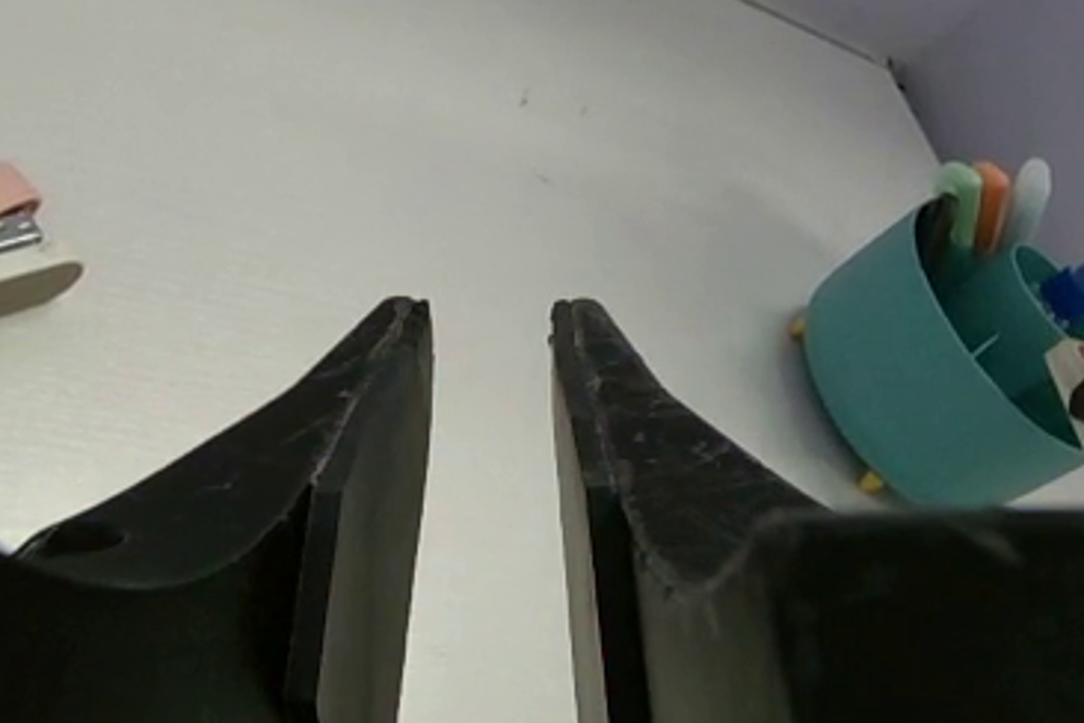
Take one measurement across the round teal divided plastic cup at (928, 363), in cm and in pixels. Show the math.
True size: about 11.5 cm
Endpoints: (818, 388), (1061, 335)
Size in the image = sqrt((1061 - 818)^2 + (388 - 335)^2) = 249 px
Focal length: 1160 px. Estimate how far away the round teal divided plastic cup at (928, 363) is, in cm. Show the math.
Depth = focal length * true size / size in the image = 1160 * 11.5 / 249 = 53.6 cm
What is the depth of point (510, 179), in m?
0.550
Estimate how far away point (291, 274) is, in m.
0.429
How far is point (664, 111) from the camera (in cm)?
68.9
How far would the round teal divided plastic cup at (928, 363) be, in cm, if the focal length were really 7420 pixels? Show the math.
Depth = focal length * true size / size in the image = 7420 * 11.5 / 249 = 342.7 cm
